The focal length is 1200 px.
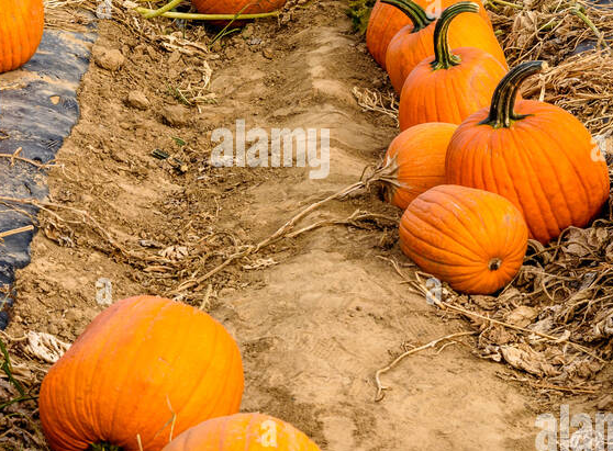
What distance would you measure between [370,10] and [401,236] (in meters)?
2.43

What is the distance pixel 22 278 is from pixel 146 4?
3.06 m

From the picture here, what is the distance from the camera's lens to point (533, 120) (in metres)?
4.74

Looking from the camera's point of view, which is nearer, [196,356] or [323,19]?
[196,356]

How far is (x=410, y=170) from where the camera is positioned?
498cm

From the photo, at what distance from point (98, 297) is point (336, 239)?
108 cm

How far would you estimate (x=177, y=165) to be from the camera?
5885mm

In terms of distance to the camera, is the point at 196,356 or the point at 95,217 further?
the point at 95,217

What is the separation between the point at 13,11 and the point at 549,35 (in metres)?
2.79

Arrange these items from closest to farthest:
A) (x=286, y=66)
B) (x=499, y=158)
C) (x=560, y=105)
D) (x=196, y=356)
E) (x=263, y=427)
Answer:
(x=263, y=427)
(x=196, y=356)
(x=499, y=158)
(x=560, y=105)
(x=286, y=66)

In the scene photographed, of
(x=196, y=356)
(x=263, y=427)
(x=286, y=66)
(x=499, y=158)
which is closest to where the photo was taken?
(x=263, y=427)

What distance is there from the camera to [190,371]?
3.28 m

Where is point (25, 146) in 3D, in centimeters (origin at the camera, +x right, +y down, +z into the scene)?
(-123, -35, 518)

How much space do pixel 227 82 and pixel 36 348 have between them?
3183mm

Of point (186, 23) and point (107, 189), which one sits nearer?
point (107, 189)

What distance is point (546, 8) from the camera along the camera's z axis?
21.5 feet

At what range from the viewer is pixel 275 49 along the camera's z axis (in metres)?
7.03

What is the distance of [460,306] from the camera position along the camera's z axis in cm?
461

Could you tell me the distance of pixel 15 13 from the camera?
18.0 ft

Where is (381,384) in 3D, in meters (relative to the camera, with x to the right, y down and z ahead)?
(0.26, 0.55, 4.14)

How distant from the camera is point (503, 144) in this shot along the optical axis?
4.64 meters

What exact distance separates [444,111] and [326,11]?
2202mm

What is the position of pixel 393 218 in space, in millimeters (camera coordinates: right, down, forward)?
(367, -28, 5049)
